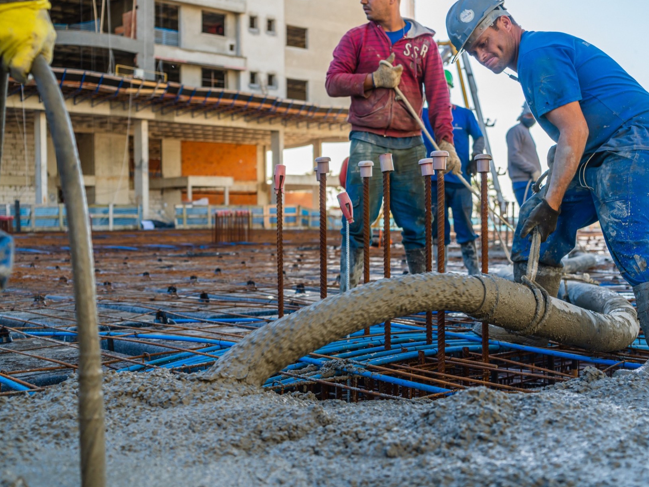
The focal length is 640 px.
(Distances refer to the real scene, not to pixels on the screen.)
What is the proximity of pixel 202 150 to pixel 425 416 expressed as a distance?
32420 mm

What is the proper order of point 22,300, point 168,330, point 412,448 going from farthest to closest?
point 22,300 > point 168,330 > point 412,448

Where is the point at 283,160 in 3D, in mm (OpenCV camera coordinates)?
(-2055, -4160, 32088)

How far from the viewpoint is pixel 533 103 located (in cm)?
277

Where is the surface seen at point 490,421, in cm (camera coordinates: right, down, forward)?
(45, 48, 171)

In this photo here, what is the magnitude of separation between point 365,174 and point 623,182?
1181 millimetres

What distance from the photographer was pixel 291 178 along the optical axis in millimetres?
30006

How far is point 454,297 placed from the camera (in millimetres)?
2493

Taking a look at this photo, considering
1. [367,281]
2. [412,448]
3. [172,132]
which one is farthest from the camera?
[172,132]

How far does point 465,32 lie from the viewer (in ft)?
9.63

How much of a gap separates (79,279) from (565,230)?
2.51 metres

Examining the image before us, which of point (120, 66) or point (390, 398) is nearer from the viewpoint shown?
point (390, 398)

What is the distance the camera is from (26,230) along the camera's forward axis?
18.1 m

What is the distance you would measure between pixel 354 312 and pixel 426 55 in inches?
99.1

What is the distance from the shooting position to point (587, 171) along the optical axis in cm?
286

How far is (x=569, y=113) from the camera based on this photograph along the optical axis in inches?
105

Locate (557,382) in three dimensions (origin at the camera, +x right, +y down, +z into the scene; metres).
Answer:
(1.03, 0.61, 2.81)

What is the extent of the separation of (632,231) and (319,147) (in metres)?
30.4

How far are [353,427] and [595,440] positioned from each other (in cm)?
63

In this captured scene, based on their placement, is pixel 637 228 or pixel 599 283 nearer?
pixel 637 228

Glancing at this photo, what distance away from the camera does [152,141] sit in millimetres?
31533

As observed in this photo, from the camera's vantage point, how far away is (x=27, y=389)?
7.20ft

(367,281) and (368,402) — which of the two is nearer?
(368,402)
